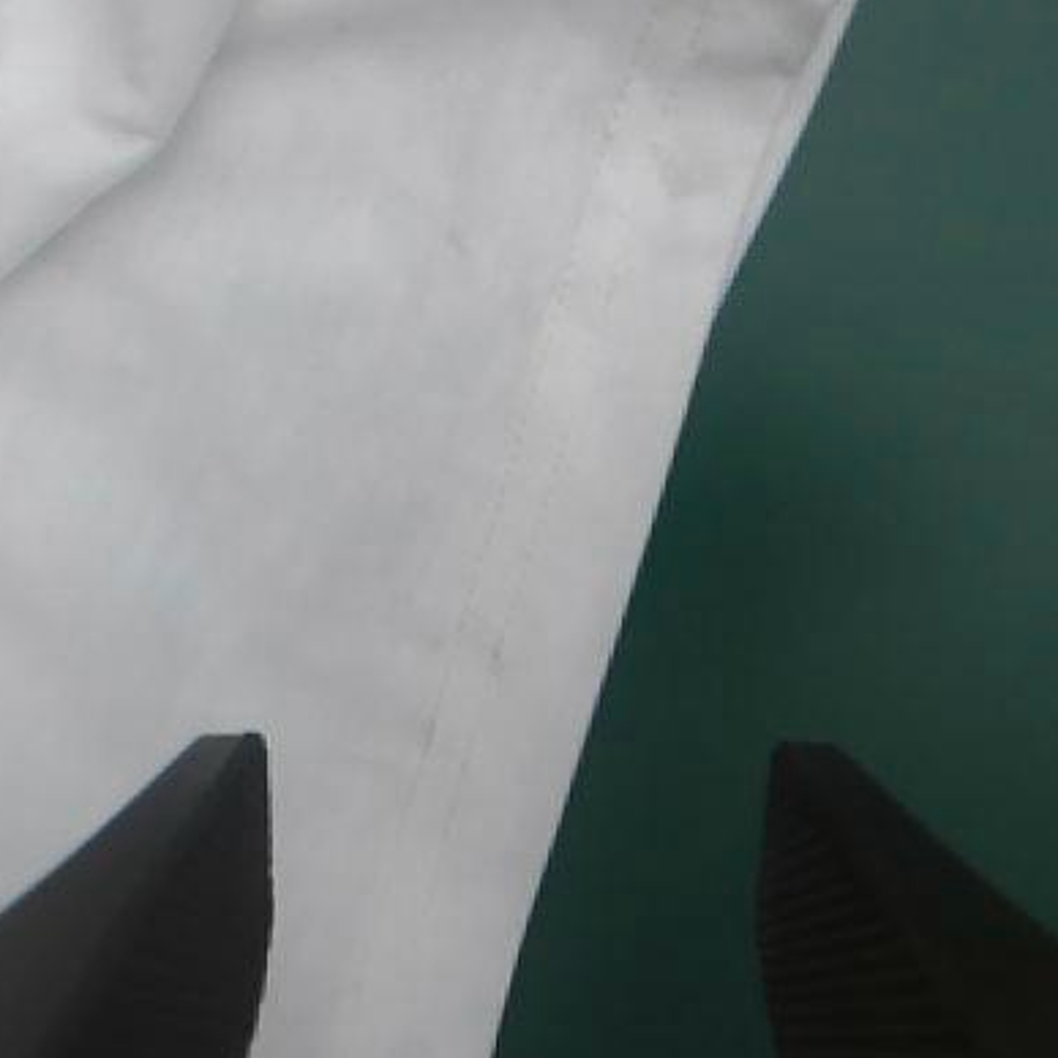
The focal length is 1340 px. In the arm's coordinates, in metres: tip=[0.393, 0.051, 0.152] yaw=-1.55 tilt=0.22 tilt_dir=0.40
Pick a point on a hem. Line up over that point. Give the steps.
Hem: at (563, 434)
Going straight down, the gripper lands at: (550, 632)
Error right in the picture ≈ 0.001 m
Error up in the picture ≈ 0.028 m
Picture right, in the arm's axes = (cos(yaw), sin(yaw)) = (cos(-1.55), sin(-1.55)) = (0.021, -1.000)
Picture up, in the arm's axes = (-sin(yaw), cos(yaw)) = (1.000, 0.021)
Move = error right × picture right + error up × picture up = 0.001 × (0.021, -1.000) + 0.028 × (1.000, 0.021) = (0.028, 0.000) m
New position = tip + move = (0.393, 0.051) + (0.028, 0.000) = (0.421, 0.051) m
Distance to move = √(0.028² + 0.000²) = 0.028 m
Lined up already (within 0.02 m)? 0.028 ≥ 0.02, so no
